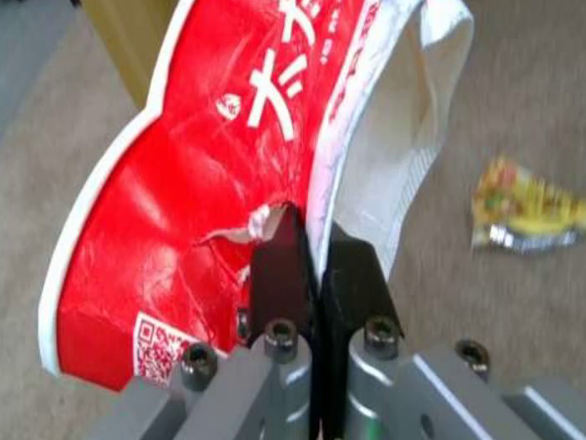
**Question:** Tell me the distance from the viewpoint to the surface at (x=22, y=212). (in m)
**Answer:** 0.72

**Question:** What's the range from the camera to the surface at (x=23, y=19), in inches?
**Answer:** 52

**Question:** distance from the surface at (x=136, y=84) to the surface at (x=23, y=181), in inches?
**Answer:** 18

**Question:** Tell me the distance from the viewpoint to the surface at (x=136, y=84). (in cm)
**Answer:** 50

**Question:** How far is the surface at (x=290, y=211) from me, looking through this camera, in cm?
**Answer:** 14

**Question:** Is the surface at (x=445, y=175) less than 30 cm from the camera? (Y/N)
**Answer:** N

